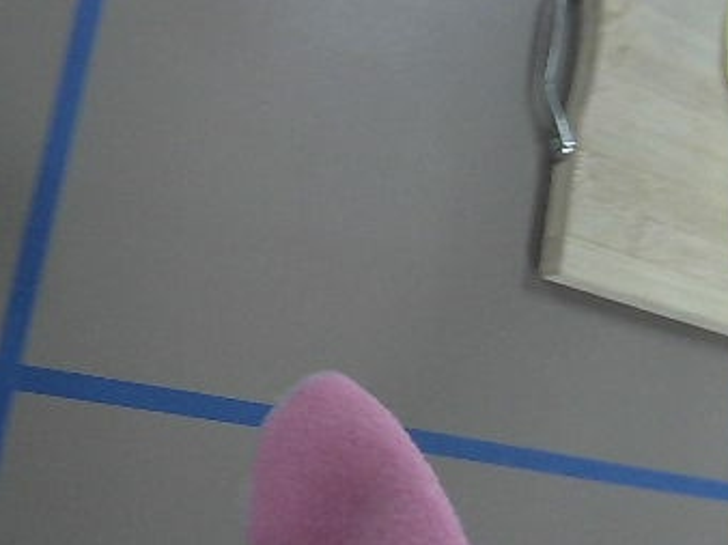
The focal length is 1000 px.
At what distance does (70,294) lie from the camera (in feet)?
1.286

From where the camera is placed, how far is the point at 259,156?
43.8 centimetres

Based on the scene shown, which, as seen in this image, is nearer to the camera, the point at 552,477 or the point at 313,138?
the point at 313,138

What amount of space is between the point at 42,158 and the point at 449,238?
0.631 ft

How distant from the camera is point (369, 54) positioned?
471 mm

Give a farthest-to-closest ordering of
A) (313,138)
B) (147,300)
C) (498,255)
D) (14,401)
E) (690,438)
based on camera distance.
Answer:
(690,438) → (498,255) → (313,138) → (147,300) → (14,401)

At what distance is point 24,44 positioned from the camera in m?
0.394

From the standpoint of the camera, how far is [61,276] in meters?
0.391

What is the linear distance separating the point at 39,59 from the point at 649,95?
0.313m

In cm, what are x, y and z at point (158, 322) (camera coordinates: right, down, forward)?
(-8.4, 2.0, 40.8)

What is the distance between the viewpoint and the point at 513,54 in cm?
51.1

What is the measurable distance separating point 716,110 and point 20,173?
373 mm

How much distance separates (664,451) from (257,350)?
0.789 ft

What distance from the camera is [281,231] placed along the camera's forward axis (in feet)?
1.442

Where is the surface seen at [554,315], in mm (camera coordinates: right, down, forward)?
(96, 22, 509)

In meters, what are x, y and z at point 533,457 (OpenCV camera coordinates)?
(0.083, 0.091, 0.494)

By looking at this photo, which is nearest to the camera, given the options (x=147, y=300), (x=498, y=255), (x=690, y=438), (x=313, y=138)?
(x=147, y=300)

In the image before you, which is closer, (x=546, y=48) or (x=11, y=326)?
(x=11, y=326)

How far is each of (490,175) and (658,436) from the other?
169 mm

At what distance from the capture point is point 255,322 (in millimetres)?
430

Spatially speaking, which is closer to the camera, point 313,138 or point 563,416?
point 313,138

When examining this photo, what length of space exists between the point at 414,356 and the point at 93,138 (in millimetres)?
174

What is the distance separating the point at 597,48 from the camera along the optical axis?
1.704 ft
